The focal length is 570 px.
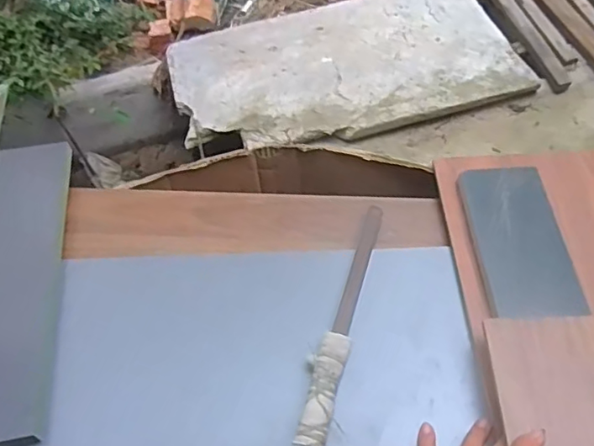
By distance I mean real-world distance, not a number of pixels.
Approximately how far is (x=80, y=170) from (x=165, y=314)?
1.438 meters

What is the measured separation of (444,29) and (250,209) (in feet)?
4.212

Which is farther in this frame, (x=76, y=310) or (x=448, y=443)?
(x=76, y=310)

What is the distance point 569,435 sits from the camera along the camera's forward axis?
1.509 ft

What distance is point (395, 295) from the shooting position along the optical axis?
2.009 ft

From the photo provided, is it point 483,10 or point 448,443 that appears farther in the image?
point 483,10

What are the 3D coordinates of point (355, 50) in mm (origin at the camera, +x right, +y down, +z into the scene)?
(179, -515, 1721)

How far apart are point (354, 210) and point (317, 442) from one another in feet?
0.980

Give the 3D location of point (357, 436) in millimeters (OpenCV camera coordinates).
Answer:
(57, 199, 516)

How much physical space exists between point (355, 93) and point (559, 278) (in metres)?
1.104

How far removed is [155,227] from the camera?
71.5 centimetres

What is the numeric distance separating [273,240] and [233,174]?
139mm

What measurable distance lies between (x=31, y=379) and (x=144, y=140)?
1.449 meters

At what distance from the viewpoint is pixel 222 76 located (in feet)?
5.638

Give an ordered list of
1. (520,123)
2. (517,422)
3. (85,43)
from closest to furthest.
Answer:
(517,422) < (520,123) < (85,43)

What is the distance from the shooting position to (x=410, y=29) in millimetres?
1764

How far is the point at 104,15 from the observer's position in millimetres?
2044

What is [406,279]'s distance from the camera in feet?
2.047

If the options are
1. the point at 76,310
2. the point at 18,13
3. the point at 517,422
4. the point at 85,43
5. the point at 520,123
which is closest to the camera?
the point at 517,422

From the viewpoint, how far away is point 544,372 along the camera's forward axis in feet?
1.640

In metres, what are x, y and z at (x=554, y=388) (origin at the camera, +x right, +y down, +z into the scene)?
(0.232, 0.149, 0.488)

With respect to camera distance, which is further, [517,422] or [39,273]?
[39,273]

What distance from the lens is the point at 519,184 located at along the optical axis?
662 mm
